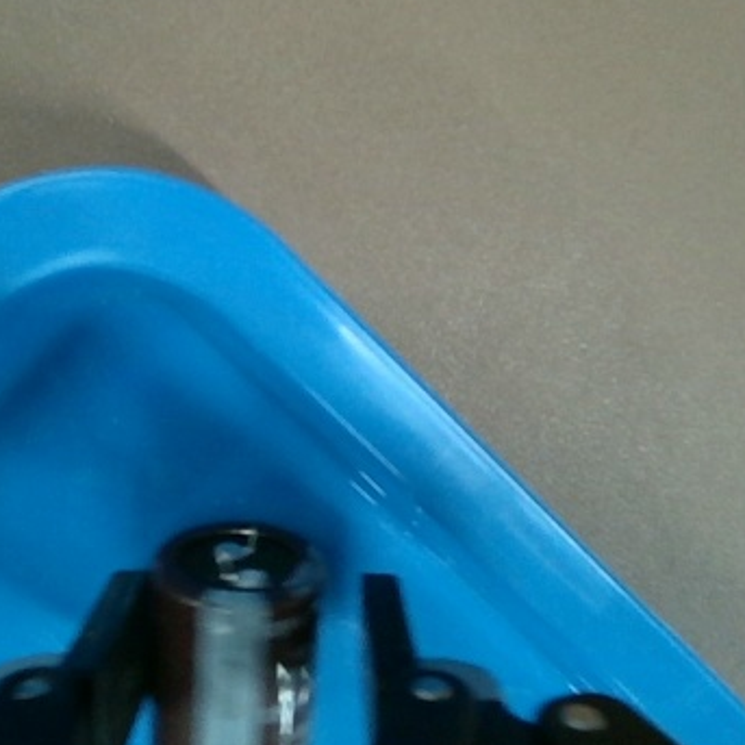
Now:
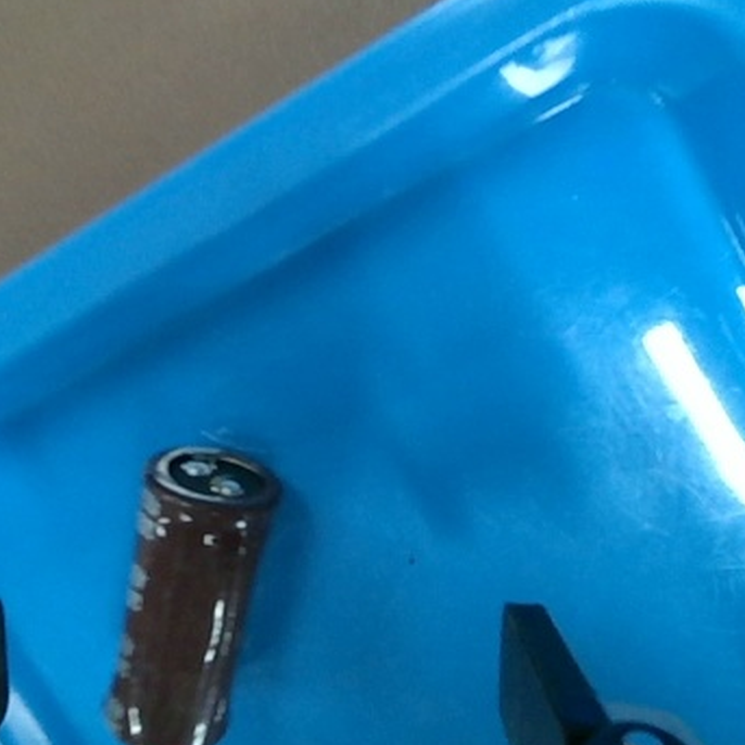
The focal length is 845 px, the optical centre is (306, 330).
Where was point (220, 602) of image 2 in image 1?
out of view
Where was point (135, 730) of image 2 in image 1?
out of view
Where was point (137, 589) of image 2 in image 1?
out of view
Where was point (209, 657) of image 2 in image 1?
out of view
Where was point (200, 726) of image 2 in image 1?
out of view
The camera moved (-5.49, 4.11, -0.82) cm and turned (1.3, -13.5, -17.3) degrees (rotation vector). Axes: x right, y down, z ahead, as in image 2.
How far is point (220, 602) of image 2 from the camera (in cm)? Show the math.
Match in image 1: out of view, so can't triangulate
Depth ≈ 17.6 cm
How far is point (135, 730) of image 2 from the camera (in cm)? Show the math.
Match in image 1: out of view, so can't triangulate
Depth ≈ 18.5 cm
